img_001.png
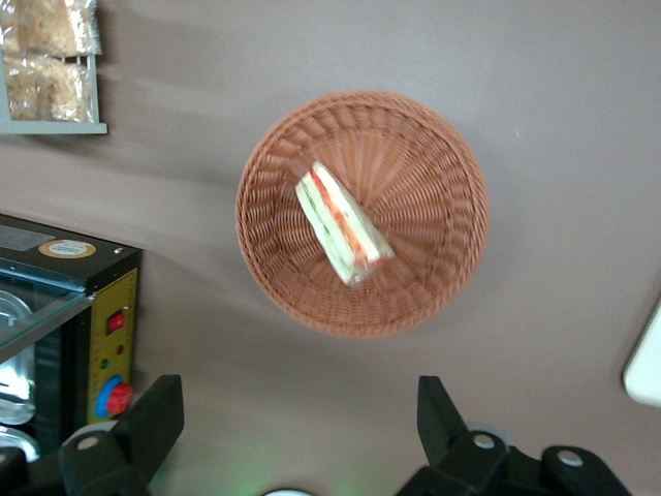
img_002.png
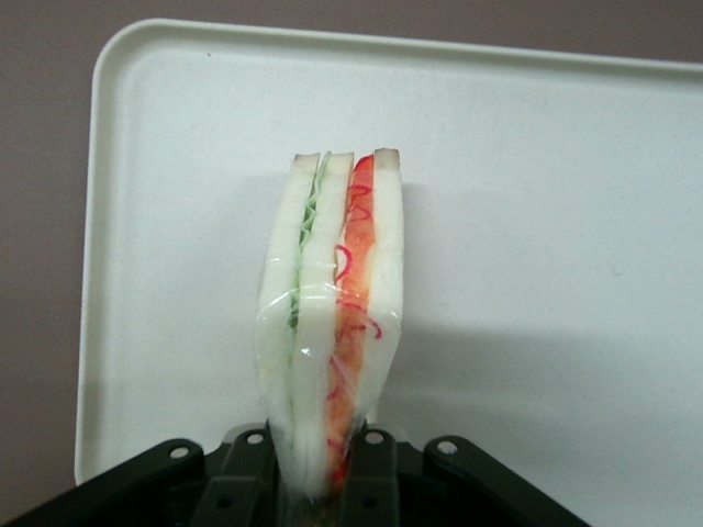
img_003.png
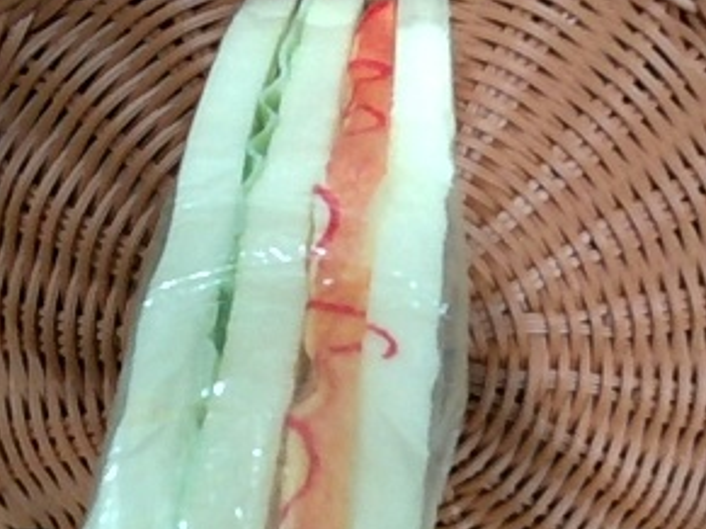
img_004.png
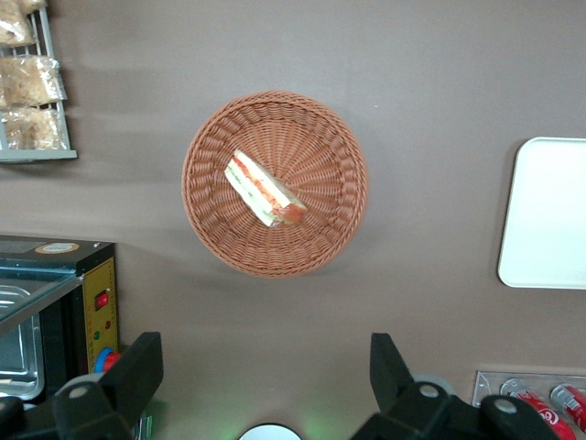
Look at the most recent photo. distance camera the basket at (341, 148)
564 millimeters
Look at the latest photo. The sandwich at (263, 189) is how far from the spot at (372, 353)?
390 millimeters
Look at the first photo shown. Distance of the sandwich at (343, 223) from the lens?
425 millimeters
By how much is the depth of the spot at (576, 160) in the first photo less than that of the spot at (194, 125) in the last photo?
115 millimeters
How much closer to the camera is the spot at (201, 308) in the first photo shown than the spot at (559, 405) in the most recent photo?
110 millimeters
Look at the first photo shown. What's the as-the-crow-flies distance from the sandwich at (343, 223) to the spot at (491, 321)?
269 millimeters
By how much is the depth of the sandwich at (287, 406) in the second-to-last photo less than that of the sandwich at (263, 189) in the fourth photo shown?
366 millimeters
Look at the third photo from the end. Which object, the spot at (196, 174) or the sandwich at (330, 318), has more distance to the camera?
The spot at (196, 174)
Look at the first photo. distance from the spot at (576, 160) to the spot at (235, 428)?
615 millimeters
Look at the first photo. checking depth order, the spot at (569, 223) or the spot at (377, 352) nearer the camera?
The spot at (569, 223)
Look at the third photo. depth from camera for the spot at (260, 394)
148 millimeters
